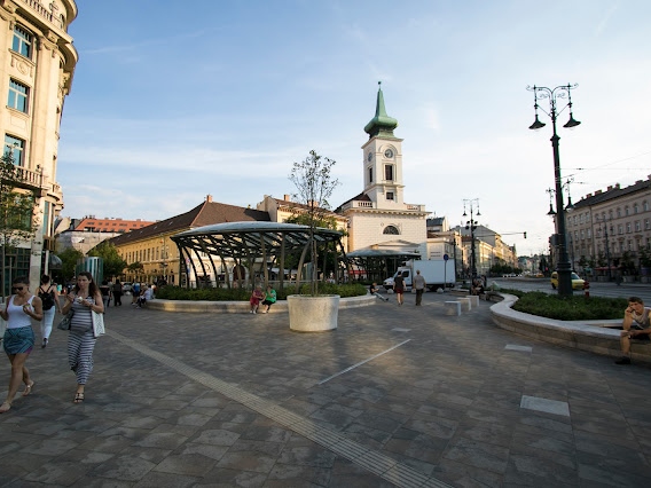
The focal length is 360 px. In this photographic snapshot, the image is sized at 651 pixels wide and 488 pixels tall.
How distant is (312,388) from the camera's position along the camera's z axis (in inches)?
205

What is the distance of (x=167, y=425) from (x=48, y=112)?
26.0 m

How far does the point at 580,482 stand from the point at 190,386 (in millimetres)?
4670

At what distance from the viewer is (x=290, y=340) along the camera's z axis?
889cm

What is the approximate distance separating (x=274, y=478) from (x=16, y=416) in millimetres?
3429

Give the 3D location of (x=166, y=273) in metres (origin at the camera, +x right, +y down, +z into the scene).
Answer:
(-23.42, 4.29, 52.76)

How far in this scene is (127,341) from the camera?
29.4 feet

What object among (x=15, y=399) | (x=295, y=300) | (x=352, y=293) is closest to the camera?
(x=15, y=399)

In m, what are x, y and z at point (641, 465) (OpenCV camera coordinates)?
(2.71, 1.90, 3.21)

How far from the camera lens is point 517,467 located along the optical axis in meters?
3.16

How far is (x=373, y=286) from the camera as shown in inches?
1023

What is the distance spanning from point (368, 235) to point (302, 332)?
2233 inches

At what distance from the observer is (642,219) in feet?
193

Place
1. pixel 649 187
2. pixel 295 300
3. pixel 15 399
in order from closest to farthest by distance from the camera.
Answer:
1. pixel 15 399
2. pixel 295 300
3. pixel 649 187

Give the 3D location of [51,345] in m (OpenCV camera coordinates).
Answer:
(-6.62, 2.44, 8.54)

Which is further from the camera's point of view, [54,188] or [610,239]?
[610,239]

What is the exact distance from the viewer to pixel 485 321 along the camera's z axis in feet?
40.8

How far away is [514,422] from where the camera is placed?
4.12 meters

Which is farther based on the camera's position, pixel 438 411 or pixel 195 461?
pixel 438 411

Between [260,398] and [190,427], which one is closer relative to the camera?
[190,427]

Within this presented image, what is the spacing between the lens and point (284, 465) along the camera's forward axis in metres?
3.12

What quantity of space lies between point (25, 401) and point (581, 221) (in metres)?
90.9

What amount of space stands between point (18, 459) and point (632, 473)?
206 inches
